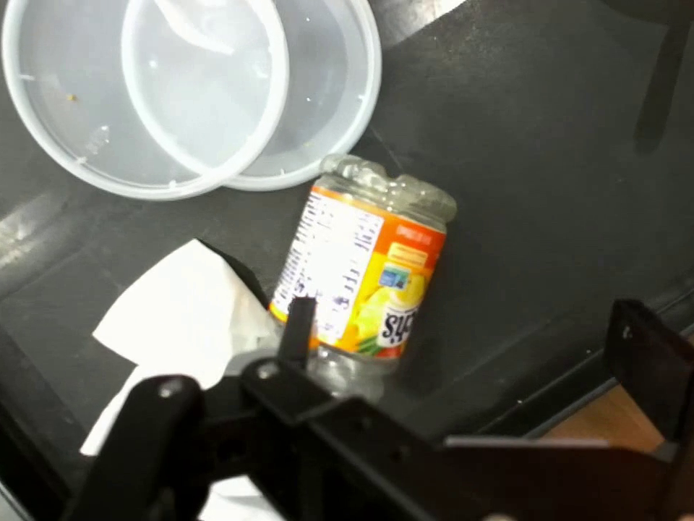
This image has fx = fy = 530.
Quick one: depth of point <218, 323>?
approx. 0.256 m
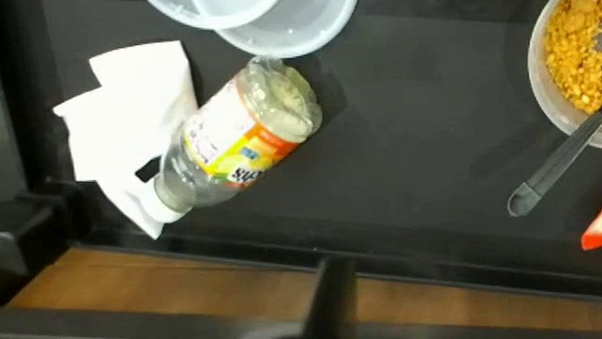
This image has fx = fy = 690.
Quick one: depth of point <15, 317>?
approx. 0.649 m
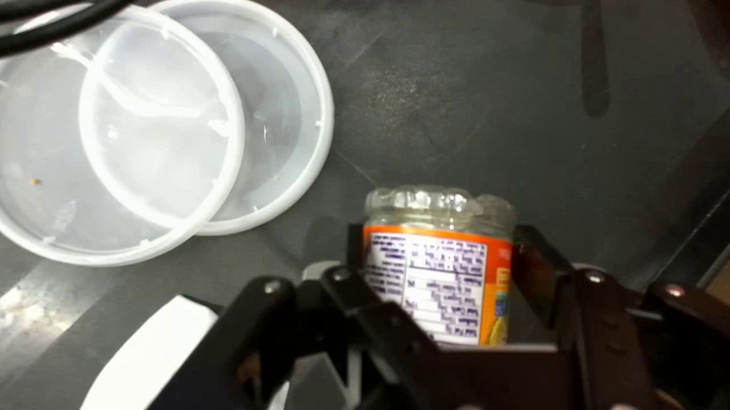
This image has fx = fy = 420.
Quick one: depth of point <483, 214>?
approx. 0.153 m
